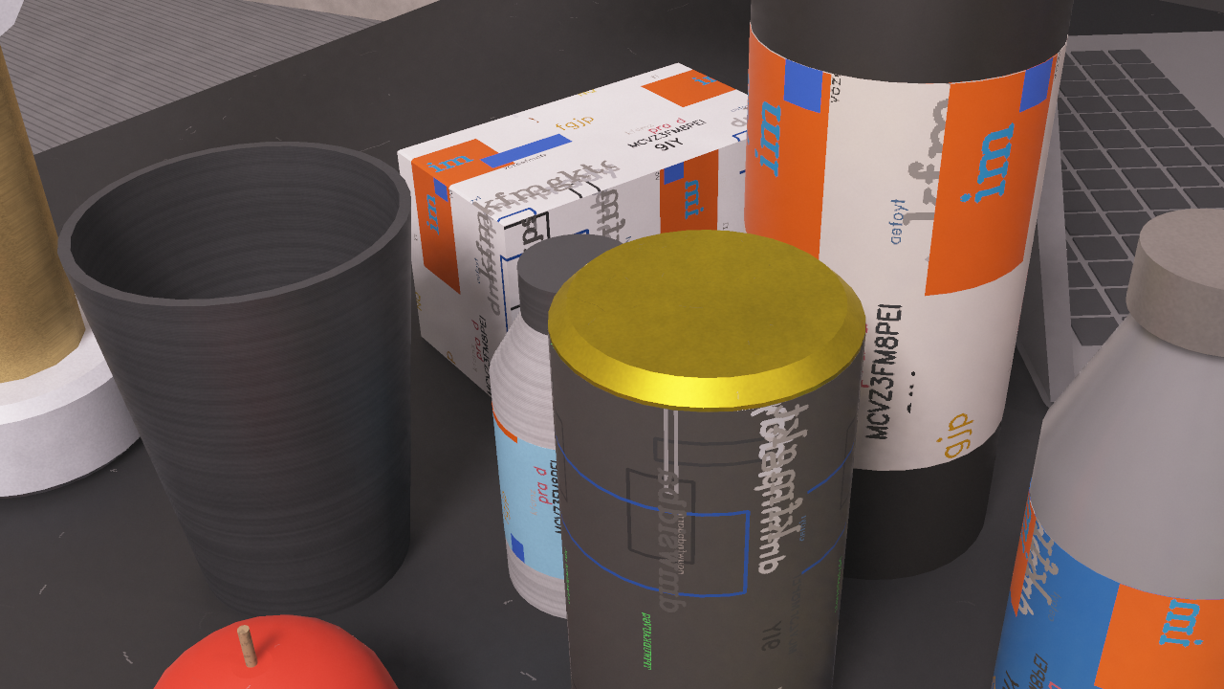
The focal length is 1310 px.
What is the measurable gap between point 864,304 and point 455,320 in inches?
6.84

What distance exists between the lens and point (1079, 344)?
0.45m

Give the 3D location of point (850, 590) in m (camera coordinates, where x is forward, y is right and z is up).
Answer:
(0.370, 0.067, -0.070)

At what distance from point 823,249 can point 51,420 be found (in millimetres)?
242

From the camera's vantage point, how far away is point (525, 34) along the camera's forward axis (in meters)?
0.74

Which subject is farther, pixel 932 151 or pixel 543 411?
pixel 543 411

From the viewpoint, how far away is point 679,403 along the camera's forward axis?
0.25 meters

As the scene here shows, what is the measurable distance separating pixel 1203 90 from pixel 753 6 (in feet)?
1.29

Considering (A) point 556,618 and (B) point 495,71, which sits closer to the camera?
(A) point 556,618

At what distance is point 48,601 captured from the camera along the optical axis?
376 millimetres

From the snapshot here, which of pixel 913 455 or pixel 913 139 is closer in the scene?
pixel 913 139

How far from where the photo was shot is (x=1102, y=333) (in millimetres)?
451

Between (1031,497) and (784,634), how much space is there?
0.06 metres

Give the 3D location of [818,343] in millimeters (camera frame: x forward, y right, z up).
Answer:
(256, 40, 0)

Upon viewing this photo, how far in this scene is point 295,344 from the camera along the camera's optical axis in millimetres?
307

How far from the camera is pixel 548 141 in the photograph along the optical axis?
0.45 metres

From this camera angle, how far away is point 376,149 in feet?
2.04
